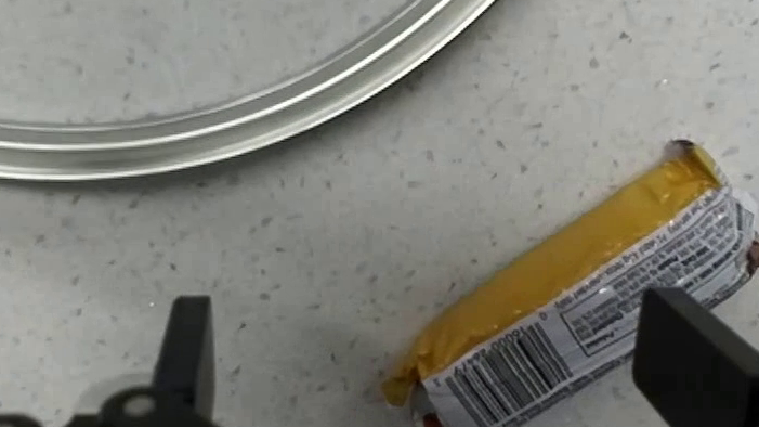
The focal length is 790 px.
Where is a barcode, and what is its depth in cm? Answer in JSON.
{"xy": [512, 372], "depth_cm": 23.7}
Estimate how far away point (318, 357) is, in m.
0.258
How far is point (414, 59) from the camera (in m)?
0.212
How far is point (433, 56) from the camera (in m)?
0.214
